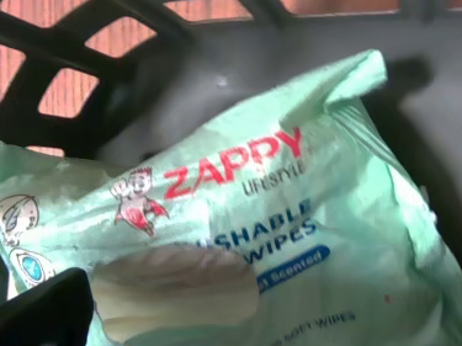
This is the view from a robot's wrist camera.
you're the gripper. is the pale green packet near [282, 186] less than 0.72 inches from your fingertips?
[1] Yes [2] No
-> 2
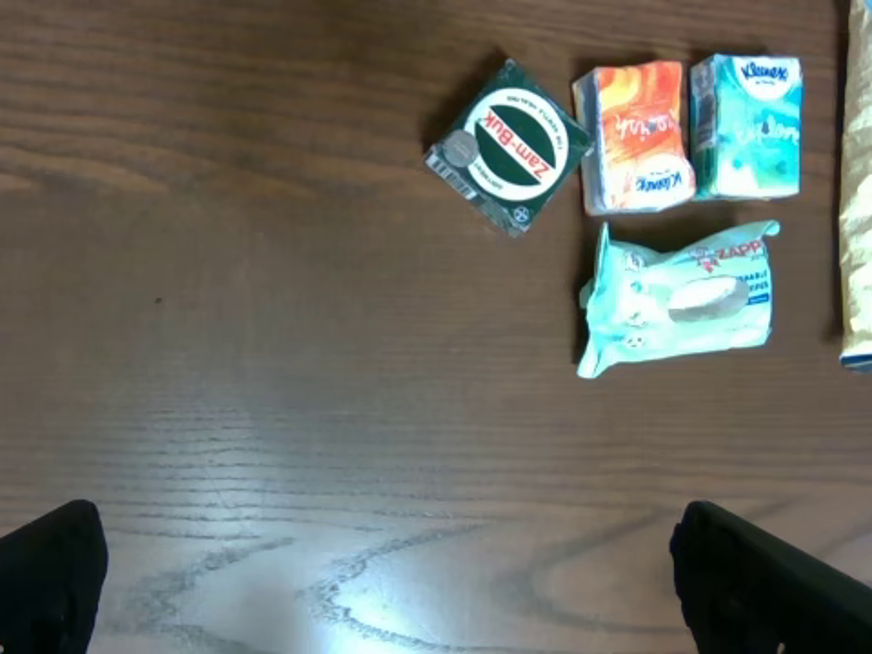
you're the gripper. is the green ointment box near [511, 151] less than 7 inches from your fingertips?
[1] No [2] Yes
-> 1
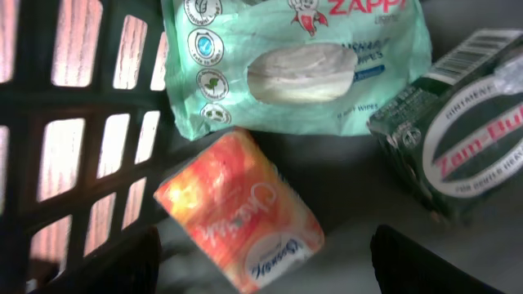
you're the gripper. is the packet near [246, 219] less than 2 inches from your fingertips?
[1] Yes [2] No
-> 1
